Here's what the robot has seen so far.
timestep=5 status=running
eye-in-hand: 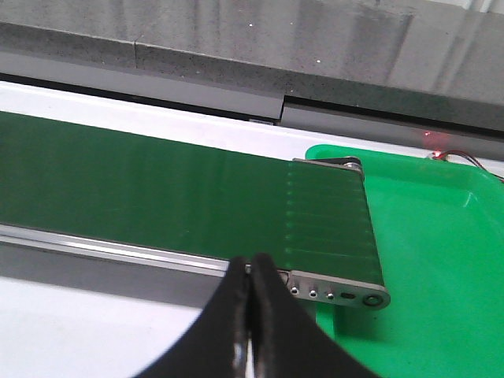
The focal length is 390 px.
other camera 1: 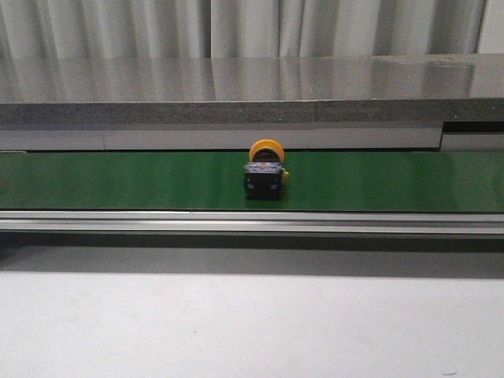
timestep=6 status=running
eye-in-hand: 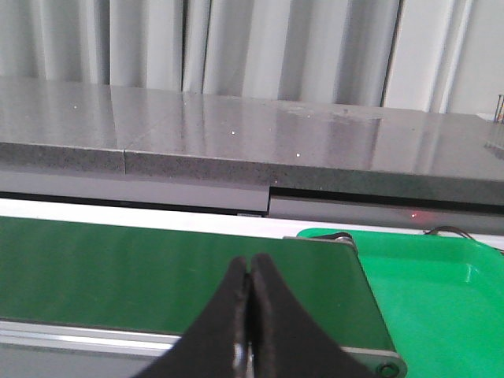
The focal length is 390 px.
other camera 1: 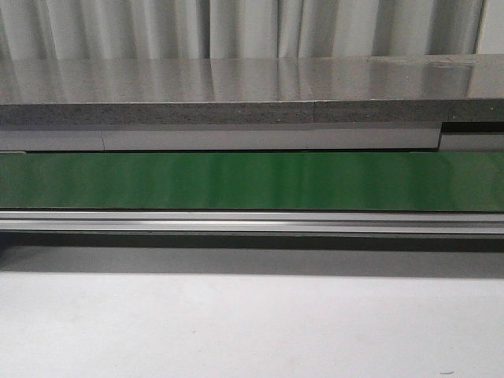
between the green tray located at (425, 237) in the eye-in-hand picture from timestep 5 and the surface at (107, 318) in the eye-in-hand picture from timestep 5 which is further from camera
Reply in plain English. The green tray located at (425, 237) in the eye-in-hand picture from timestep 5 is farther.
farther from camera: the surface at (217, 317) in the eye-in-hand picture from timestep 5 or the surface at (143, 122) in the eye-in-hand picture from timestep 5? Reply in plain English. That would be the surface at (143, 122) in the eye-in-hand picture from timestep 5.
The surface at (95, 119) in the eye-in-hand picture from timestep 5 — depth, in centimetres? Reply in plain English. It's about 56 cm away.
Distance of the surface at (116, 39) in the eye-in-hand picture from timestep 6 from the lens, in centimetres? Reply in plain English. 109 cm, roughly.
